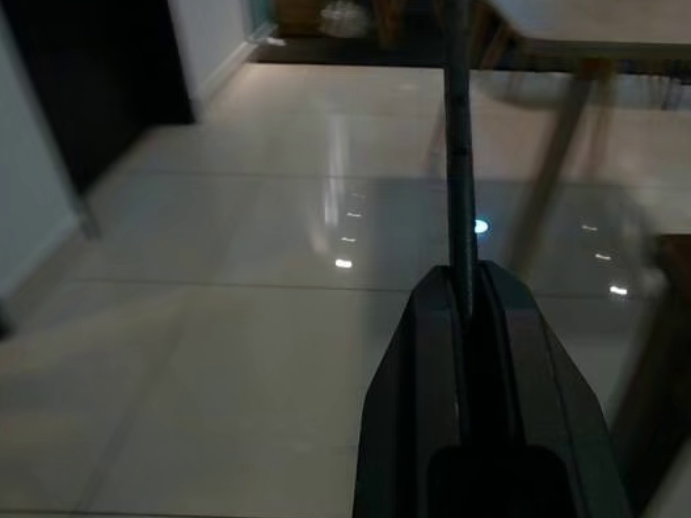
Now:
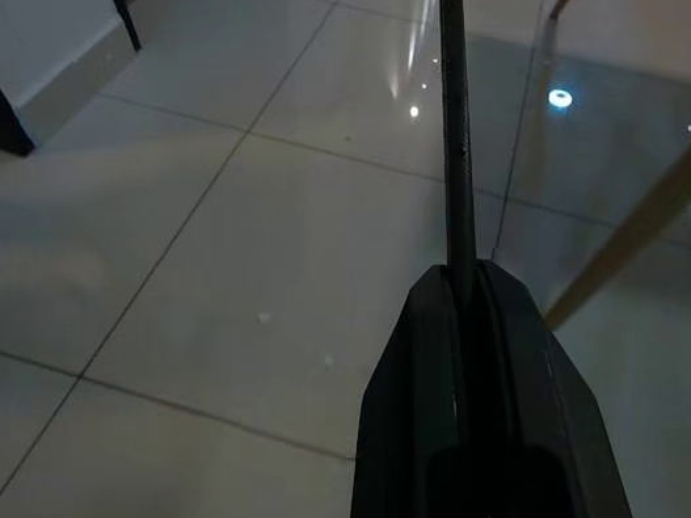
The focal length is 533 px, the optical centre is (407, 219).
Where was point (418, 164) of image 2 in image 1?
[346, 282]
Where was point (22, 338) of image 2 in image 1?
[17, 495]
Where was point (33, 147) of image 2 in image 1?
[4, 331]
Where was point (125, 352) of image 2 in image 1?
[116, 483]
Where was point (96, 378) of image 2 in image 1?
[92, 511]
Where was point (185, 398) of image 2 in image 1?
[177, 508]
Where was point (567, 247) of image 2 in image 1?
hidden
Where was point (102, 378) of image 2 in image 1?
[99, 510]
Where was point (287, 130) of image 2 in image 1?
[234, 277]
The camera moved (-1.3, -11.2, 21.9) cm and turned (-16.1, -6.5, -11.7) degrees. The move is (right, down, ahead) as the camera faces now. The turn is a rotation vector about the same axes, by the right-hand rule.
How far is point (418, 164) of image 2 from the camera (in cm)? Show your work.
Same point in image 1: (346, 282)
Lens distortion: small
With the camera's turn undone = (346, 282) rotated by (16.1, 6.5, 11.7) degrees = (410, 125)
Parallax in y = 125 − 164 = -39 px
Pixels from centre = 125 − 219 = -94 px
Depth = (focal length × move down − pixels from centre × move ahead) ÷ parallax = (533 × (-11.2) − (-94) × 21.9) ÷ (-39) = (-5969.6 − (-2058.6)) ÷ (-39) = -3911 ÷ (-39) = 100.3 cm
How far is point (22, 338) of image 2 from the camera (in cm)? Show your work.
Same point in image 1: (17, 495)
Lens distortion: small
With the camera's turn undone = (17, 495) rotated by (16.1, 6.5, 11.7) degrees = (101, 249)
Parallax in y = 249 − 338 = -89 px
Pixels from centre = 249 − 219 = 30 px
Depth = (focal length × move down − pixels from centre × move ahead) ÷ parallax = (533 × (-11.2) − 30 × 21.9) ÷ (-89) = (-5969.6 − 657) ÷ (-89) = -6626.6 ÷ (-89) = 74.5 cm
